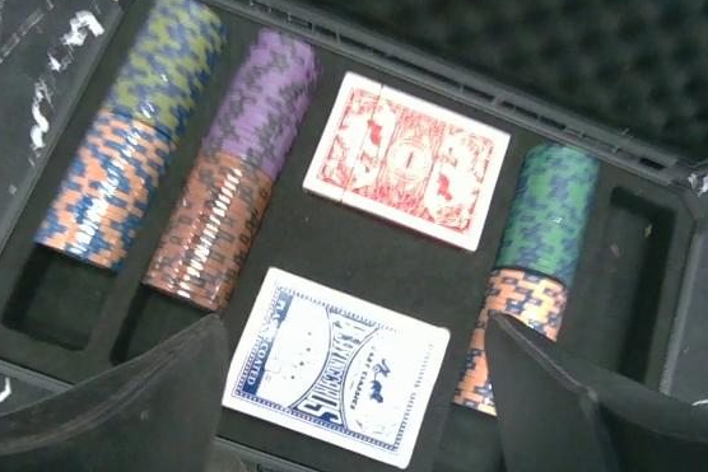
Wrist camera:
Along the camera's viewing axis, the red-backed deck at x=406, y=163 is 27.4 centimeters out.
Along the gripper's pointing direction, the blue-backed deck at x=338, y=365 lies ahead of the fingertips by 4.0 centimeters.
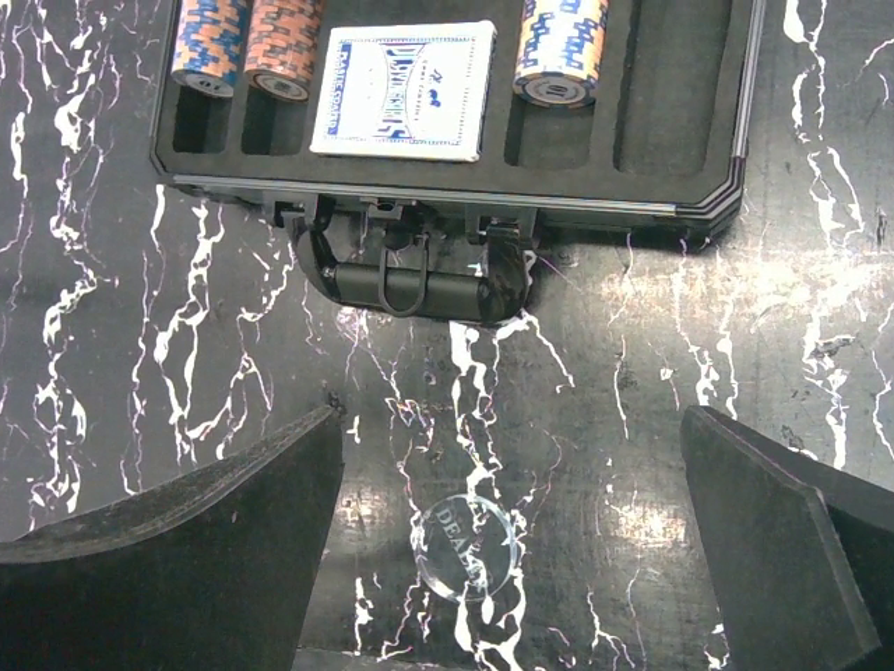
Along the camera's viewing axis, the case handle at x=408, y=287 is 32.8 centimeters out.
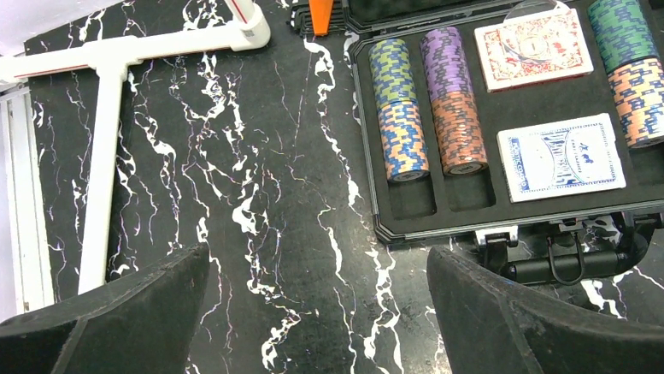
Along the camera's viewing axis, the case handle at x=565, y=261 is 33.3 centimeters out.
